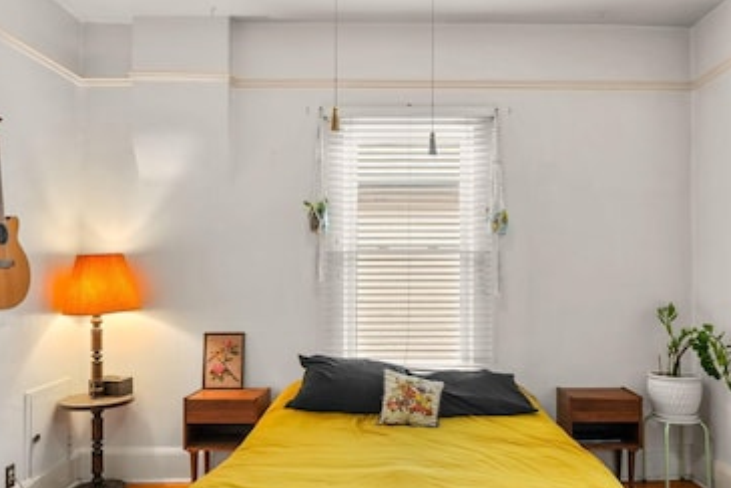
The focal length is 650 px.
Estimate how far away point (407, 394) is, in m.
3.307
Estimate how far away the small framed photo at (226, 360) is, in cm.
403.5
